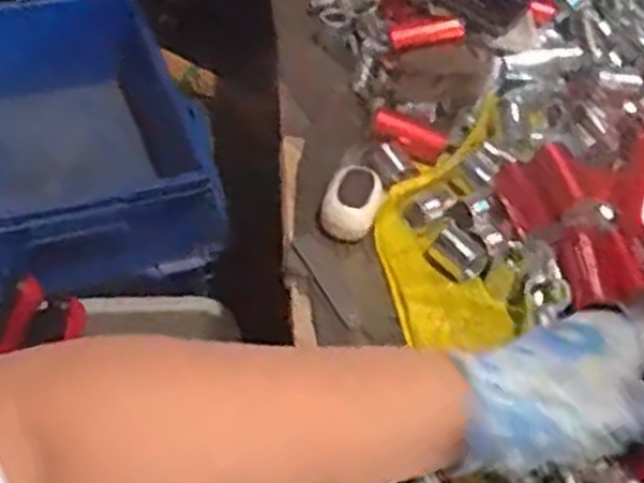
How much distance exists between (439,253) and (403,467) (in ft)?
0.861

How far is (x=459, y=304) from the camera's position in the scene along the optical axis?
624mm

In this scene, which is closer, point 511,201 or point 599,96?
point 511,201

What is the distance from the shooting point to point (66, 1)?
1.058m

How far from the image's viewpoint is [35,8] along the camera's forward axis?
1041 mm

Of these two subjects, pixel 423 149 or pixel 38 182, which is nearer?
pixel 423 149

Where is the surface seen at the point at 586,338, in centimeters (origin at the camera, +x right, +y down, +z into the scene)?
(11.9, 4.4, 40.9)

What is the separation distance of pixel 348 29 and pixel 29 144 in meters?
0.460

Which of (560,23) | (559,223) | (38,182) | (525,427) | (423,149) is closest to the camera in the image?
(525,427)

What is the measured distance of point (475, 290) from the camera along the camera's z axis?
24.80 inches

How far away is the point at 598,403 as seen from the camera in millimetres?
394

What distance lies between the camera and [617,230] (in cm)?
62.7

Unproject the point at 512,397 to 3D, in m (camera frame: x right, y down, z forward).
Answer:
(0.082, 0.069, 0.390)

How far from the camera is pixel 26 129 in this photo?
107.0 cm

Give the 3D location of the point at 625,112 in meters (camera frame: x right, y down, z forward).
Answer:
(0.254, -0.110, 0.760)

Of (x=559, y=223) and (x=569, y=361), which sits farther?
(x=559, y=223)

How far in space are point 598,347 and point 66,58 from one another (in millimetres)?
898

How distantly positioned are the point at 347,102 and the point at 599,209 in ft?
0.848

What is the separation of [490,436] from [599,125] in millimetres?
417

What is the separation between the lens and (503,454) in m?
0.397

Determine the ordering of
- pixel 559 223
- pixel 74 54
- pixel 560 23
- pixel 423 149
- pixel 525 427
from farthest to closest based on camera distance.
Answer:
1. pixel 74 54
2. pixel 560 23
3. pixel 423 149
4. pixel 559 223
5. pixel 525 427

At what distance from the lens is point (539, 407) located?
0.387m
